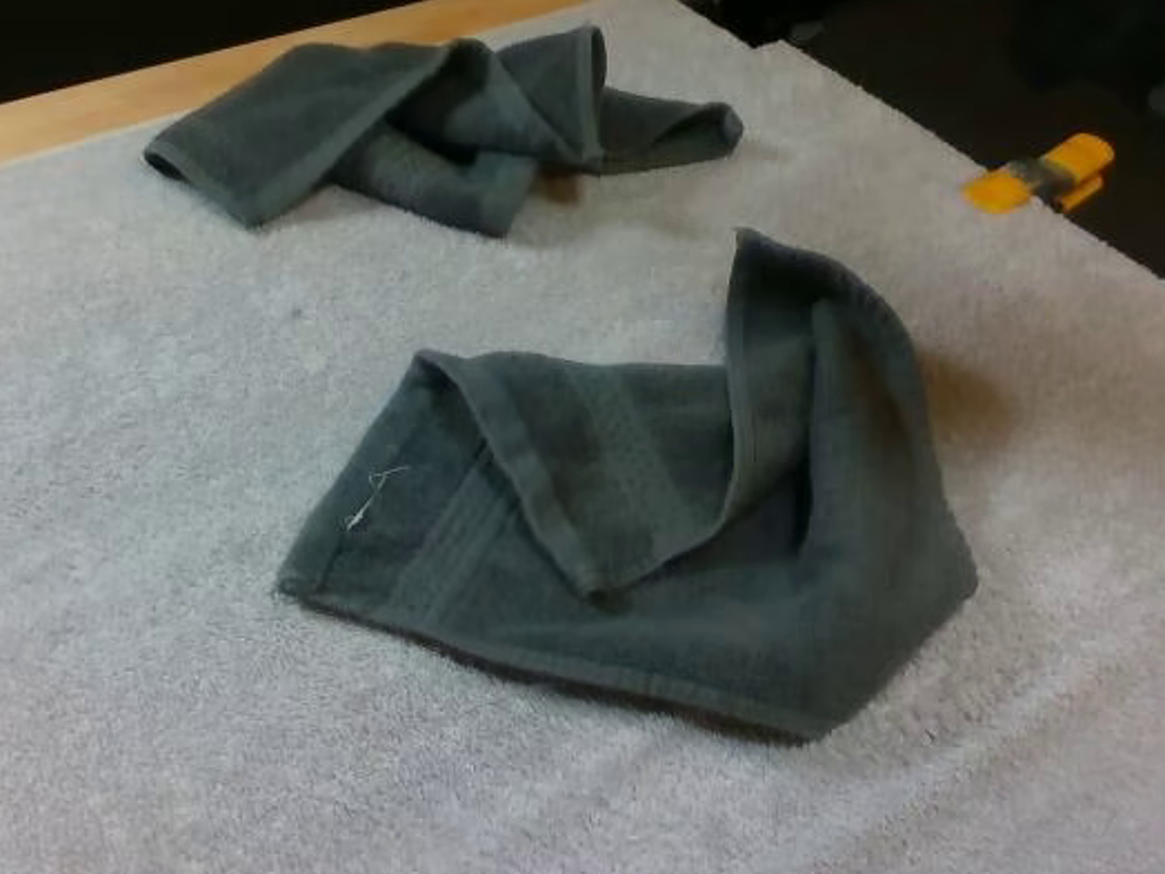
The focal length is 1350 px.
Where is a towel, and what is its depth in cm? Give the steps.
Pixel: (445, 130)
Opposite edges: (145, 156), (737, 118)
Apparent span = √((737 − 145)² + (156 − 118)²) = 593 px
True span ≈ 28.5 cm
Depth = focal length × true span ÷ apparent span = 1350 × 28.5 ÷ 593 = 64.9 cm
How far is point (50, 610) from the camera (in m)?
0.45
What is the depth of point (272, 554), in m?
0.48
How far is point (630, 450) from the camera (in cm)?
52.5
